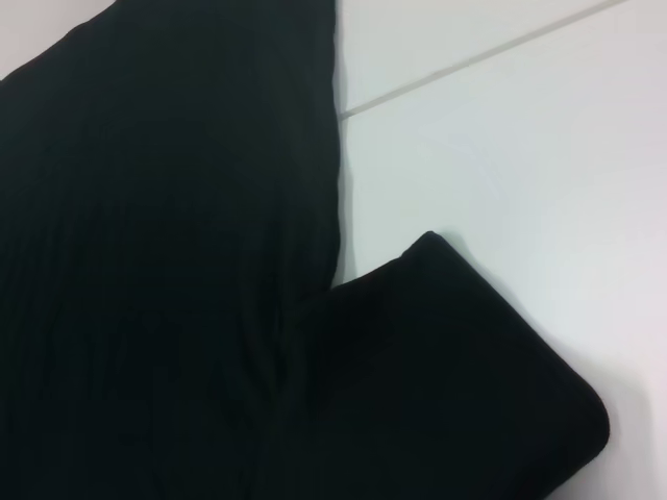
Which is farther from the spot the photo was taken from, the sleeve located at (448, 386) or point (242, 426)?
=> Point (242, 426).
dist point (345, 118) to the sleeve located at (448, 386)?
=> 18 centimetres.
What's the z-distance of point (345, 118) from the camera?
=> 37 centimetres.
